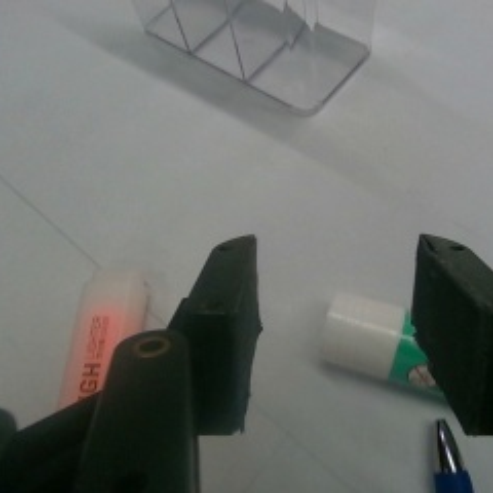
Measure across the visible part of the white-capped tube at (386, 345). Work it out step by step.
Real size ≈ 2.5 cm
Opposite edges: (376, 378), (400, 308)
Apparent size = √((400 − 376)² + (378 − 308)²) = 74 px
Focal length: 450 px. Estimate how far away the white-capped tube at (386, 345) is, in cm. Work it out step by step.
Depth = focal length × real size / apparent size = 450 × 2.5 / 74 = 15.2 cm
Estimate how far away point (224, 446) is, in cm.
15.9
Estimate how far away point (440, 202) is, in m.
0.195
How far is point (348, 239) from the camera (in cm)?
19.1
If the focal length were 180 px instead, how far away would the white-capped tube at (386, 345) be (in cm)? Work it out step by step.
Depth = focal length × real size / apparent size = 180 × 2.5 / 74 = 6.1 cm
